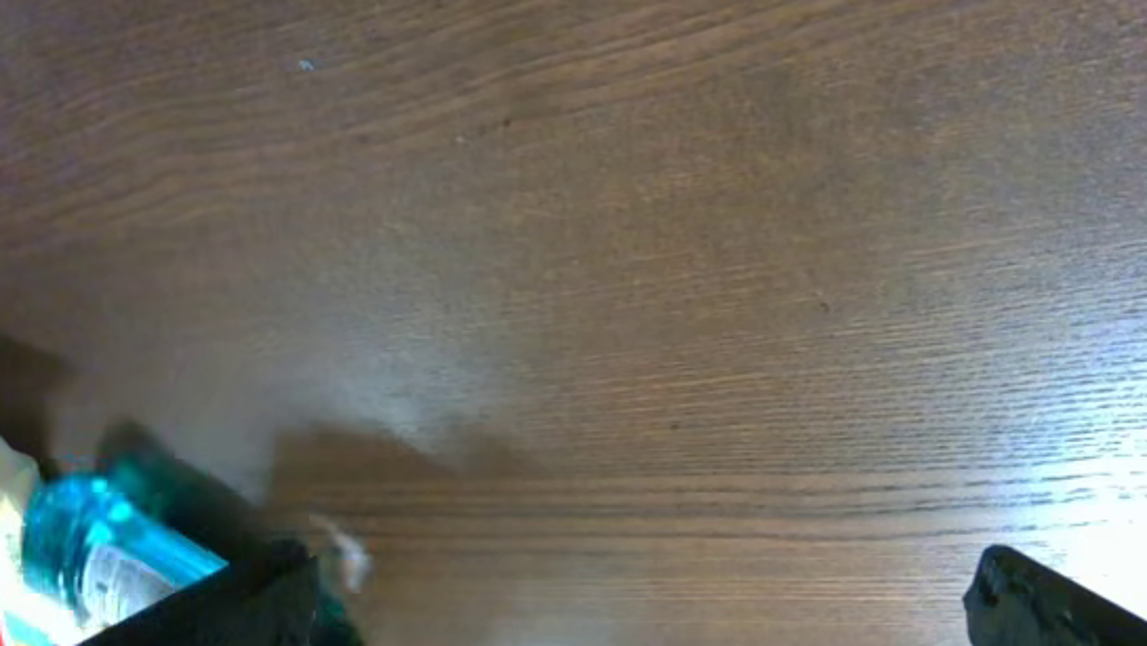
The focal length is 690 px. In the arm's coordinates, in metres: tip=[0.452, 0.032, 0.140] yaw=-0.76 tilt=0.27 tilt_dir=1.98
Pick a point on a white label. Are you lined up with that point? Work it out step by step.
White label: pixel (125, 586)
Going straight down, the gripper lands at: (748, 300)
Error right in the picture ≈ -0.271 m
Error up in the picture ≈ -0.149 m
Picture right, in the arm's axes = (cos(yaw), sin(yaw)) = (cos(-0.76), sin(-0.76)) = (0.725, -0.689)
Picture up, in the arm's axes = (-sin(yaw), cos(yaw)) = (0.689, 0.725)
Move = error right * picture right + error up * picture up = -0.271 * (0.725, -0.689) + (-0.149) * (0.689, 0.725) = (-0.299, 0.079) m
Target = tip + move = (0.452, 0.032) + (-0.299, 0.079) = (0.153, 0.111) m
Distance to move = sqrt((-0.299)^2 + 0.079^2) = 0.309 m
Lined up (within 0.02 m)? 0.309 >= 0.02, so no
